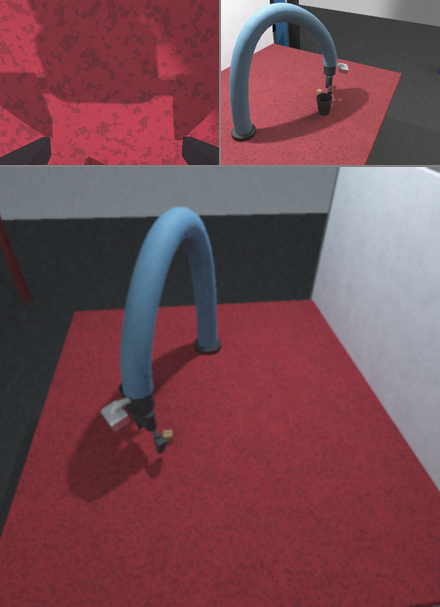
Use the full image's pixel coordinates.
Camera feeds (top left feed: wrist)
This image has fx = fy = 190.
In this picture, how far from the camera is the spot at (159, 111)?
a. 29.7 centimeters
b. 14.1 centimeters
b. 14.1 centimeters
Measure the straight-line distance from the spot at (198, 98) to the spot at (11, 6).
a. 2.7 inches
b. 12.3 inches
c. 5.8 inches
c. 5.8 inches
